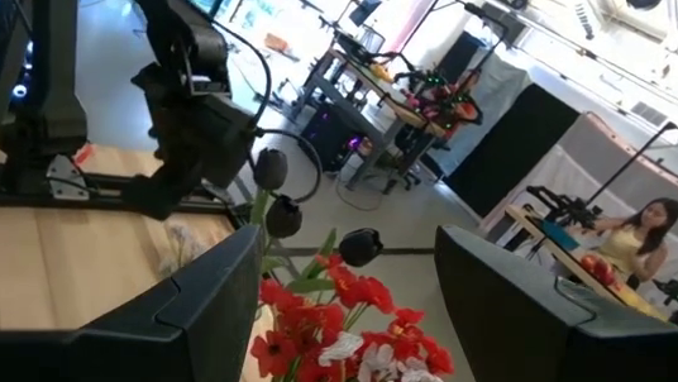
Q1. depth of the point at (x=426, y=271) relative to the point at (x=234, y=242), how much more
Give it in metres.
A1. 3.23 m

Q2. From the camera's point of view, is the point at (x=187, y=248) or the point at (x=582, y=134) farther away?
A2. The point at (x=582, y=134)

Q3. In terms of distance from the camera, does the point at (x=361, y=175) exceed the point at (x=291, y=67)? (Y/N)
A3. N

